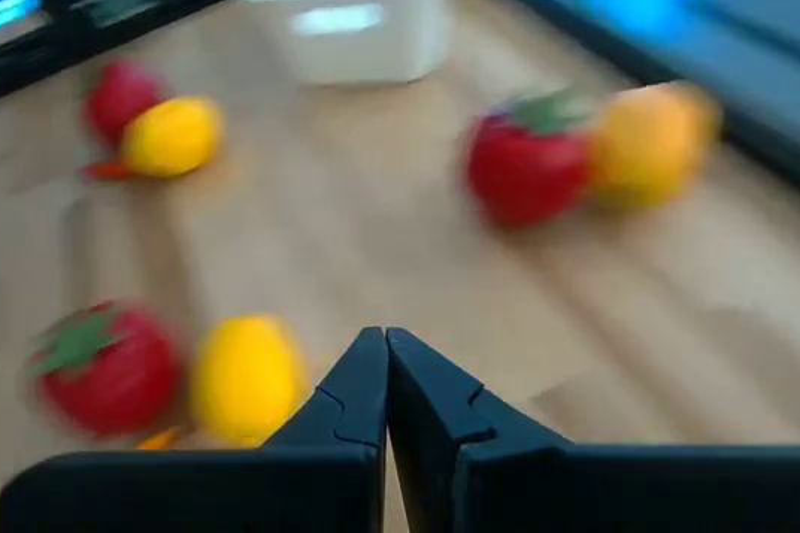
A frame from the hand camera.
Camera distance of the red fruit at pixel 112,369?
about 220 millimeters
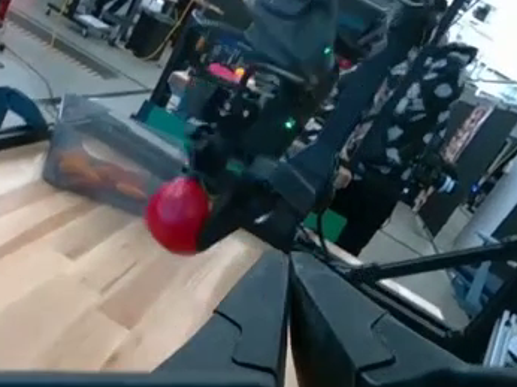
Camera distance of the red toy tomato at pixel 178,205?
about 429 millimeters
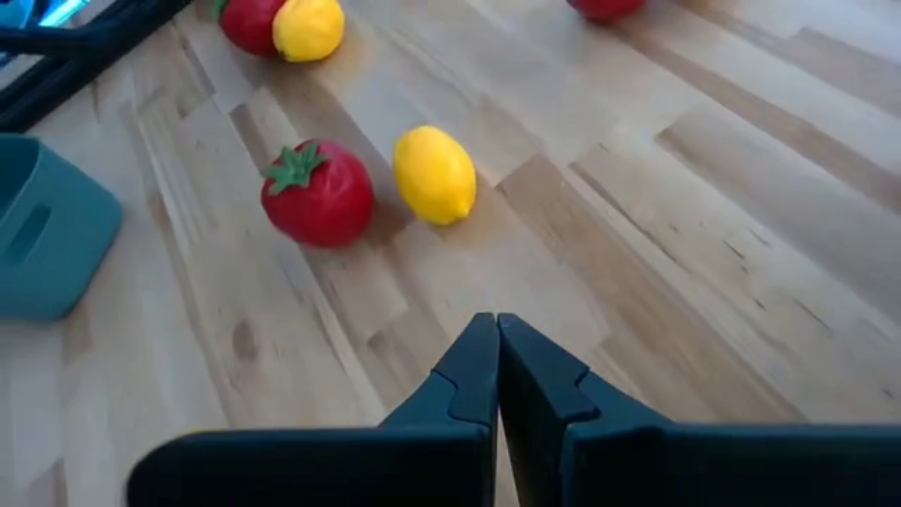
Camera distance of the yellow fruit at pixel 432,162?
about 263 millimeters
